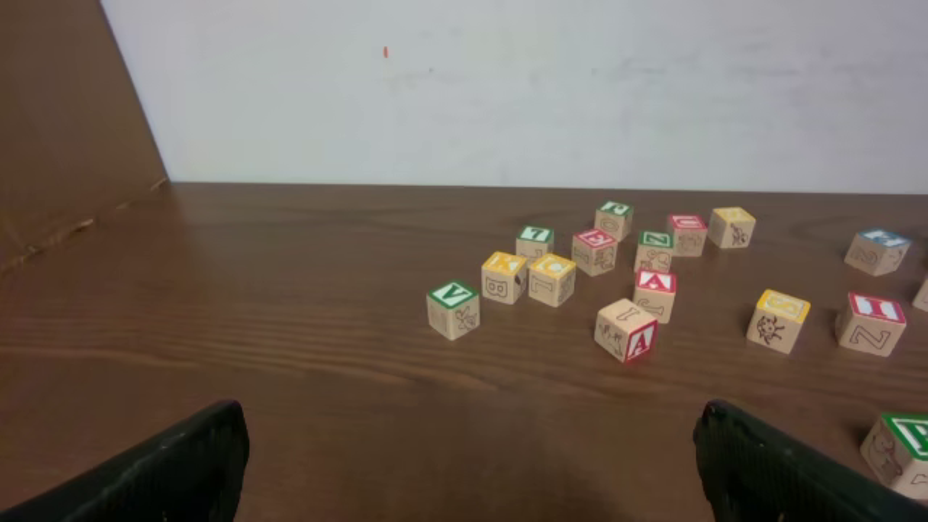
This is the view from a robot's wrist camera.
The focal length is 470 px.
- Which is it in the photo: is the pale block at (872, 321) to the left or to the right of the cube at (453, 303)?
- Right.
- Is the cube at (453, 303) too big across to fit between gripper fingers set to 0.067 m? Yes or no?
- No.
